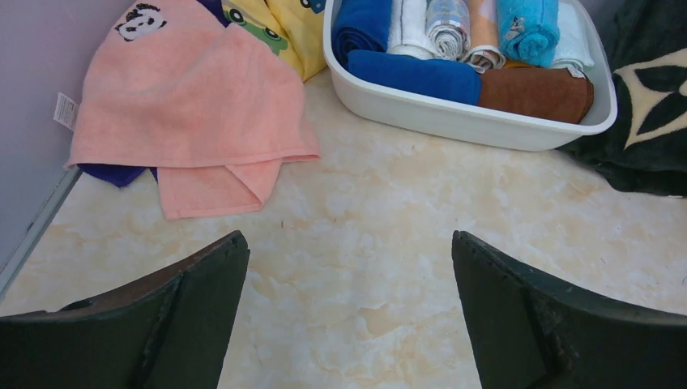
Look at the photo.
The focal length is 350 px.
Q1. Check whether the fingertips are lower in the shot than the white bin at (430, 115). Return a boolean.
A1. True.

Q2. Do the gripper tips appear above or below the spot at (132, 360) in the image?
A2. The gripper tips appear above the spot at (132, 360) in the image.

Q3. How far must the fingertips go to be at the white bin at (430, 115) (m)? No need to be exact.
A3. Something like 0.29 m.

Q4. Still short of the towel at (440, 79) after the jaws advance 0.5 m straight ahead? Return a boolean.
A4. false

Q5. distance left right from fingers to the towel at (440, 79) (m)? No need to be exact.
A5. Something like 0.10 m right.

